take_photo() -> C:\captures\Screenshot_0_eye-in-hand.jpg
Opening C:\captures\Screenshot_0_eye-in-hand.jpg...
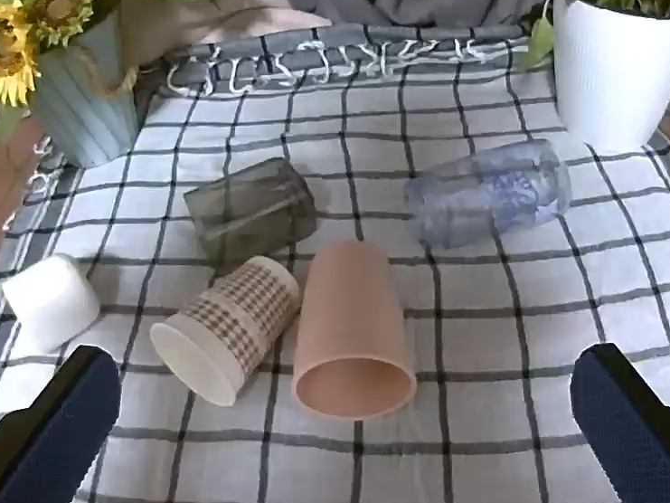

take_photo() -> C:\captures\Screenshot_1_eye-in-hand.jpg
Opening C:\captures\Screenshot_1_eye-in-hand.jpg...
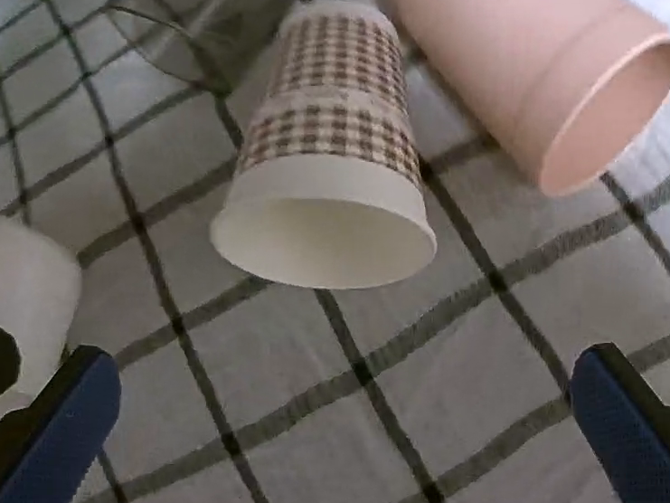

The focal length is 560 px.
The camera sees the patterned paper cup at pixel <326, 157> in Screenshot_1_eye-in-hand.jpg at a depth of 16.0 cm.
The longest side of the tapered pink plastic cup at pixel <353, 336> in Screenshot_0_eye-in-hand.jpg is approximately 12.1 cm.
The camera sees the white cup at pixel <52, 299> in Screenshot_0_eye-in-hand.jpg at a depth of 38.0 cm.
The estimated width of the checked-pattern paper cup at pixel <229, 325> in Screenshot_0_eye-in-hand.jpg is 5.8 cm.
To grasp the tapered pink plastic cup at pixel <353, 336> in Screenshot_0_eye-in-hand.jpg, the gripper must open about 6.5 cm.
